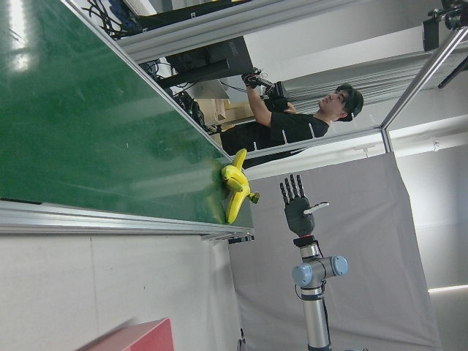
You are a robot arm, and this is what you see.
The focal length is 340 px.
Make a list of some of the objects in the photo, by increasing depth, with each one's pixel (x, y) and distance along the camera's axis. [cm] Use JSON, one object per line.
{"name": "yellow banana bunch", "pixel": [236, 181], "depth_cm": 117.3}
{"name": "black computer monitor", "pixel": [228, 58], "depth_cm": 138.2}
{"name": "gray curtain", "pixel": [382, 303], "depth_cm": 162.9}

